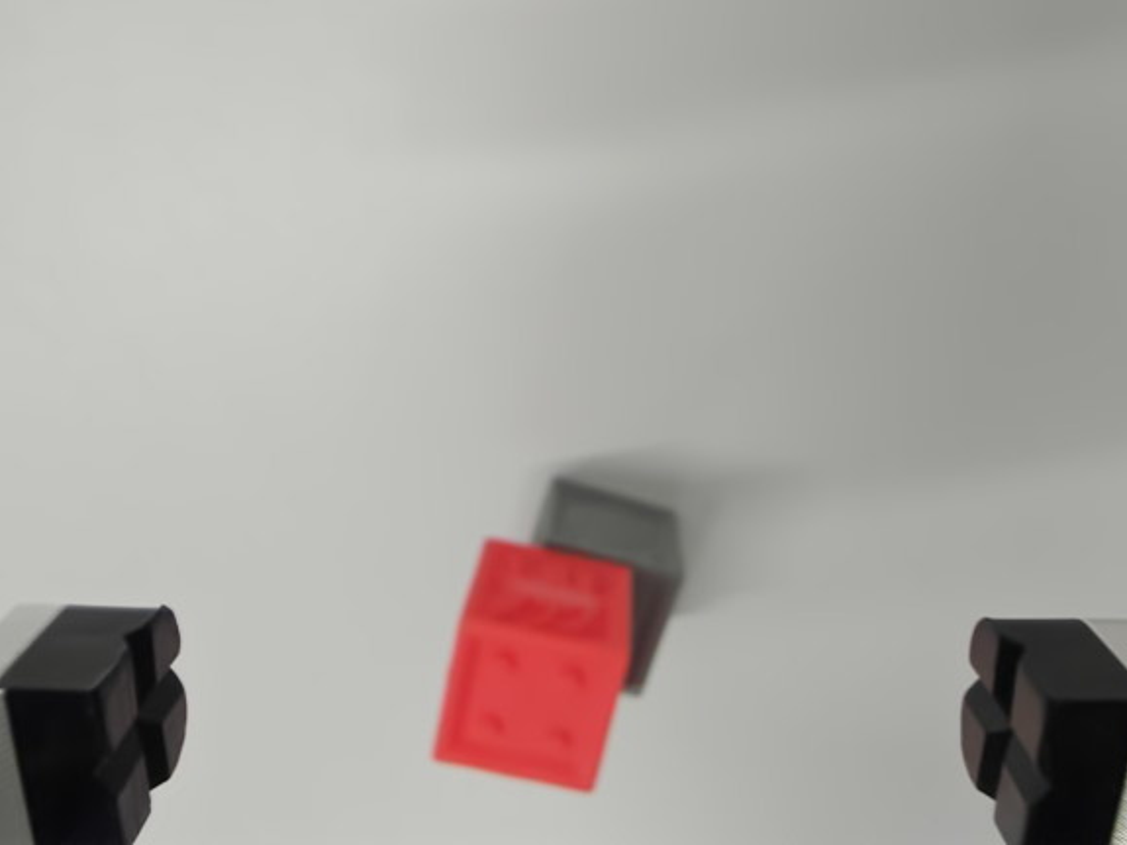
The red cube near (x=541, y=657) is approximately 5.2 cm in width.
The real-world length of the red cube near (x=541, y=657) comes to approximately 7.3 cm.
